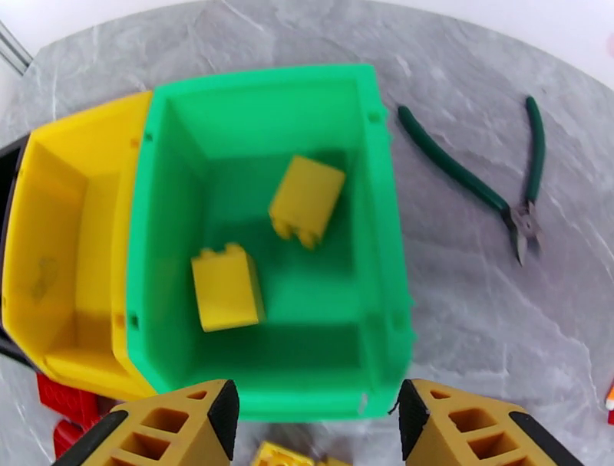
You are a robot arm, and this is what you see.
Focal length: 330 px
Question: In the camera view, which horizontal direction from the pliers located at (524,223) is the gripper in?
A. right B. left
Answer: B. left

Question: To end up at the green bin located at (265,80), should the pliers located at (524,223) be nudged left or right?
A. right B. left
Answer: B. left

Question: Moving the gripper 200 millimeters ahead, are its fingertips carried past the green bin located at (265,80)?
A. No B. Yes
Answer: B. Yes

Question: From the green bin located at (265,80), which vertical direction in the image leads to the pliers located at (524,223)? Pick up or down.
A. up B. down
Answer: B. down

